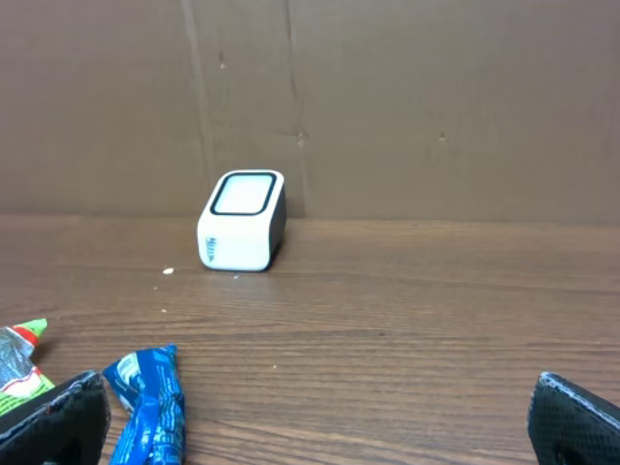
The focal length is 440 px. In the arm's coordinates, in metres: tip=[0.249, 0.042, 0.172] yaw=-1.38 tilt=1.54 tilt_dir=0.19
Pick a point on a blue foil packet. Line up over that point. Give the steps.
Blue foil packet: pixel (148, 454)
Spot straight below the gripper: below the picture
Gap right in the picture ≈ -0.106 m
Gap up in the picture ≈ 0.099 m
Picture right, in the arm's axes = (cos(yaw), sin(yaw)) = (cos(-1.38), sin(-1.38)) = (0.190, -0.982)
Picture up, in the arm's axes = (-sin(yaw), cos(yaw)) = (0.982, 0.190)
Move = gap right · picture right + gap up · picture up = -0.106 · (0.190, -0.982) + 0.099 · (0.982, 0.190) = (0.077, 0.123) m
Target = tip + move = (0.249, 0.042) + (0.077, 0.123) = (0.326, 0.165) m
Length of the move = √(0.077² + 0.123²) = 0.145 m
Lined up before the move (within 0.02 m)? 0.145 ≥ 0.02, so no
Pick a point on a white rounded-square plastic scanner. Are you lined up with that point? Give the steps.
White rounded-square plastic scanner: pixel (244, 217)
Spot straight below the gripper: below the picture
Gap right in the picture ≈ -0.095 m
Gap up in the picture ≈ 0.408 m
Picture right, in the arm's axes = (cos(yaw), sin(yaw)) = (cos(-1.38), sin(-1.38)) = (0.190, -0.982)
Picture up, in the arm's axes = (-sin(yaw), cos(yaw)) = (0.982, 0.190)
Move = gap right · picture right + gap up · picture up = -0.095 · (0.190, -0.982) + 0.408 · (0.982, 0.190) = (0.383, 0.171) m
Target = tip + move = (0.249, 0.042) + (0.383, 0.171) = (0.632, 0.213) m
Length of the move = √(0.383² + 0.171²) = 0.419 m
Lined up (within 0.02 m)? 0.419 ≥ 0.02, so no
